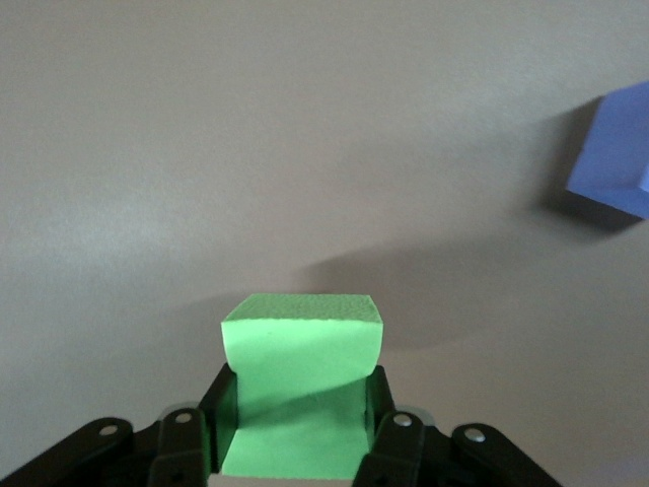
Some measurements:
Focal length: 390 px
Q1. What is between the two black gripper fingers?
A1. A green block is between them.

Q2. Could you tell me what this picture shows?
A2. A black gripper is holding a green foam-like block over a plain greyish surface, with part of a blue block visible near the right edge.

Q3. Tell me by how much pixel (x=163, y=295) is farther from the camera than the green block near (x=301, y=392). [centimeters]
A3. About 11.1 cm.

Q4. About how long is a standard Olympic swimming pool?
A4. 50 metres

